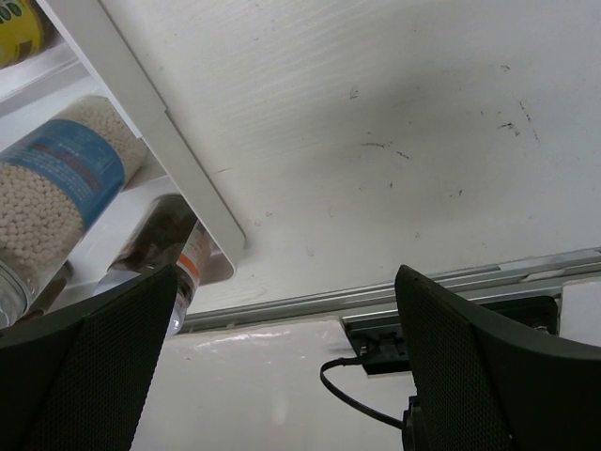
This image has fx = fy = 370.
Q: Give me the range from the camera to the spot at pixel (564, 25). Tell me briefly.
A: About 0.196m from the camera.
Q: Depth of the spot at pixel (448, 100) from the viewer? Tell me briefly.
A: Its depth is about 0.228m.
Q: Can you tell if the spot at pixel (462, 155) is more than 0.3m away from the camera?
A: No.
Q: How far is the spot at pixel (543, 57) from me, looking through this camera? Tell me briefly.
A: 0.206m, roughly.
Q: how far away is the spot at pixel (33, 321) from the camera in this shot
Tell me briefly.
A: 0.089m or so.
